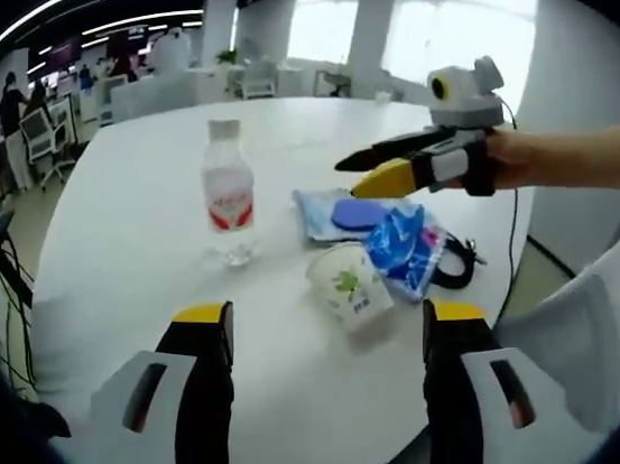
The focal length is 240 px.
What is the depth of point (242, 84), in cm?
278.5
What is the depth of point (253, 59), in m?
2.756
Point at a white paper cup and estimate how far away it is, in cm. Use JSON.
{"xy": [348, 285], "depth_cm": 21.4}
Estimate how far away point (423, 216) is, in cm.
33.6
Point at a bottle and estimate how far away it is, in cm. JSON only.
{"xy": [228, 178], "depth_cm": 21.1}
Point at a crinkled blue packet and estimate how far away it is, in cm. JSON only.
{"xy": [405, 246], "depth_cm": 30.5}
